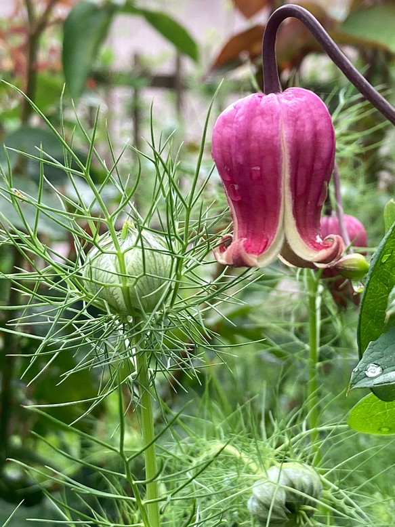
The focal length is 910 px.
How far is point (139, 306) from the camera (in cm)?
16.9
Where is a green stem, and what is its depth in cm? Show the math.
Location: (313, 355)
Edge pixels: (312, 269), (316, 456)
Size in pixels = √((316 − 312)² + (456 − 269)²) = 187 px
Physical size ≈ 4.9 cm
Depth = focal length × physical size ÷ size in pixels = 910 × 4.9 ÷ 187 = 23.8 cm
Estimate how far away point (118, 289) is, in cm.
17.0
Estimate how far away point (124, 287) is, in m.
0.169
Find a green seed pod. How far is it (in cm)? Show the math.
Location: (128, 271)
Edge pixels: (95, 303), (163, 239)
Size in pixels = √((163 − 95)² + (303 − 239)²) = 93 px
Physical size ≈ 1.8 cm
Depth = focal length × physical size ÷ size in pixels = 910 × 1.8 ÷ 93 = 17.6 cm
